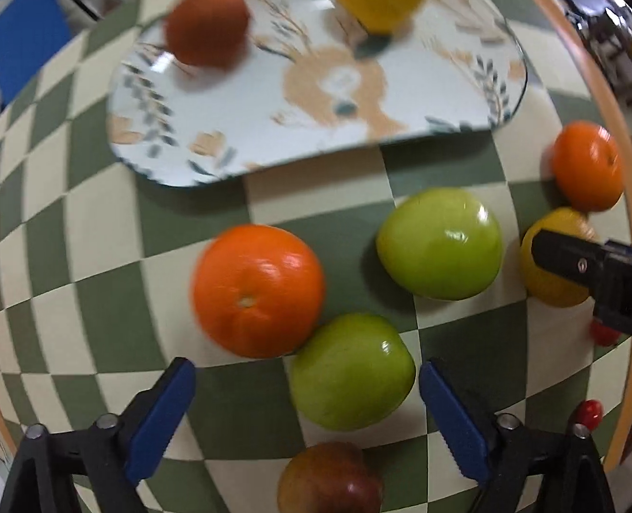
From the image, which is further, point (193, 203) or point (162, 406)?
point (193, 203)

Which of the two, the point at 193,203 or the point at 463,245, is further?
the point at 193,203

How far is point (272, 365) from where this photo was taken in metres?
0.16

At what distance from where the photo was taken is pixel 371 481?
124 mm

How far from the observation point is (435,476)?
15.5cm

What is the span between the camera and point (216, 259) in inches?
4.69

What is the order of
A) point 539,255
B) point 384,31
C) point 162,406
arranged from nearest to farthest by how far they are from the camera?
1. point 162,406
2. point 539,255
3. point 384,31

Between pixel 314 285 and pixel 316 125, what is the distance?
0.09 metres

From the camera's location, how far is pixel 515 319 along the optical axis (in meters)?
0.15

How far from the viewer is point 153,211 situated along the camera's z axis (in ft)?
0.55

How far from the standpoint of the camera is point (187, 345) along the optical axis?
166mm

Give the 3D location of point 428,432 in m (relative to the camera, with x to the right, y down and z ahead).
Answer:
(0.075, 0.113, 0.156)

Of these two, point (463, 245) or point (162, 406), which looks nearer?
point (162, 406)

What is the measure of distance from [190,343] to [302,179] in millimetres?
120

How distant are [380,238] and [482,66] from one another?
0.15m

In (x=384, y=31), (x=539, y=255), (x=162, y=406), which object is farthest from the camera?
(x=384, y=31)

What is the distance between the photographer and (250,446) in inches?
6.43

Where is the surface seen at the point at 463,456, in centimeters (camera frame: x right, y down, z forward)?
(4.5, 5.8, 6.4)

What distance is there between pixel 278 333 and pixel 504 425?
91 mm

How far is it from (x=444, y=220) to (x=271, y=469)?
18.9 centimetres

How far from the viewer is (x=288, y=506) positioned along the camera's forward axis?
114 millimetres

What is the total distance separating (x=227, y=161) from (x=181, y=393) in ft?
0.38

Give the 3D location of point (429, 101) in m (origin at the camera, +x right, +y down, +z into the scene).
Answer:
(0.067, -0.093, 0.148)
